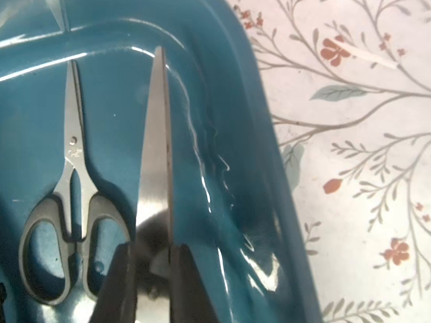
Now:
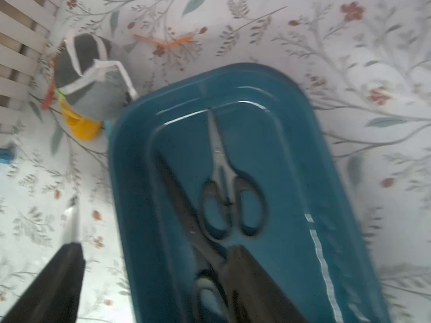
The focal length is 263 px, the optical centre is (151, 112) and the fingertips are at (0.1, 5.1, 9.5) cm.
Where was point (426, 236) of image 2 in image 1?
[371, 261]
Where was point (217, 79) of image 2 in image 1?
out of view
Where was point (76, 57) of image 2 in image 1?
out of view
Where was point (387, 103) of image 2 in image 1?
[343, 62]
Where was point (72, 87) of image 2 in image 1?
out of view
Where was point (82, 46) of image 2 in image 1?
out of view
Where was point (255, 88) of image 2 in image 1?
[152, 25]
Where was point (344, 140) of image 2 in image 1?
[282, 121]
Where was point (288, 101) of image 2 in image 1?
[208, 39]
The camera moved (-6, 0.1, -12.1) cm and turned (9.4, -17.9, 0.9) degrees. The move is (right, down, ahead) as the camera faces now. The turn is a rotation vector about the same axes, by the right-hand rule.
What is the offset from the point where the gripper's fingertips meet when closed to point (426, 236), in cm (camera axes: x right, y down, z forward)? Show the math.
Match in image 1: (371, 261)
Lens distortion: small
Corrected for the turn = (371, 261) rotated by (-9.4, 17.9, -0.9) degrees = (639, 416)
Disparity in x = 639 - 426 = 213 px
Pixels from centre = 639 - 151 = 488 px
Depth = (focal length * move right - pixels from centre * move ahead) / disparity = (263 * (-6) - 488 * (-12.1)) / 213 = (-1578 - (-5904.8)) / 213 = 4326.8 / 213 = 20.3 cm
Right of the camera: about 21.4 cm
Down from the camera: about 9.0 cm
From the fingertips = (right, down, depth) - fingertips = (21.4, 9.0, 20.3) - (0.1, 5.1, 9.5) = (21.3, 3.9, 10.8) cm
Is that point where the fingertips would close? no
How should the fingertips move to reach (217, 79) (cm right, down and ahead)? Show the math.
Match in image 1: out of view, so can't triangulate
Estimated depth: about 24.9 cm
Right of the camera = (x - centre x) * depth / focal length = (217 - 151) * 24.9 / 263 = 6.2 cm
Down from the camera = (y - centre y) * depth / focal length = (79 - 112) * 24.9 / 263 = -3.1 cm
From the fingertips = (right, down, depth) - fingertips = (6.2, -3.1, 24.9) - (0.1, 5.1, 9.5) = (6.1, -8.2, 15.4) cm
Is that point where the fingertips would close? no
